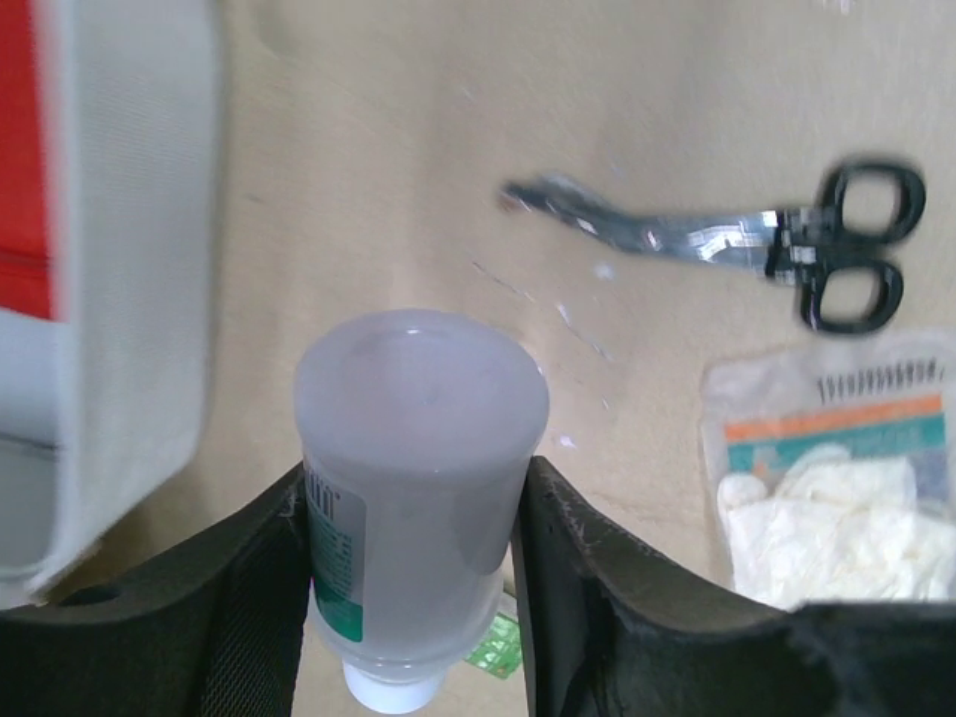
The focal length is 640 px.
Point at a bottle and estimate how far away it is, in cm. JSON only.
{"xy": [418, 387], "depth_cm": 11.6}
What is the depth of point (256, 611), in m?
0.099
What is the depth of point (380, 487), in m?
0.103
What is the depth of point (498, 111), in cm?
22.8
